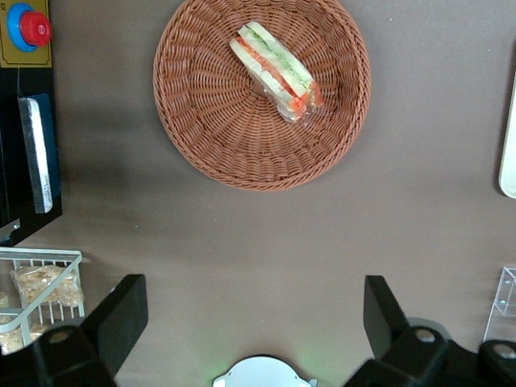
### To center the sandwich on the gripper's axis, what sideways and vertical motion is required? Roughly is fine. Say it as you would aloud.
right by two millimetres / up by one hundred thirteen millimetres

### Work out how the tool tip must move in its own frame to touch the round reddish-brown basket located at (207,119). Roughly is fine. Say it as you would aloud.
left by one hundred three millimetres / up by fifty millimetres / forward by four hundred five millimetres

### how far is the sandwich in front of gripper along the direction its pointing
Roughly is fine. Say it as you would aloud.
three hundred five millimetres

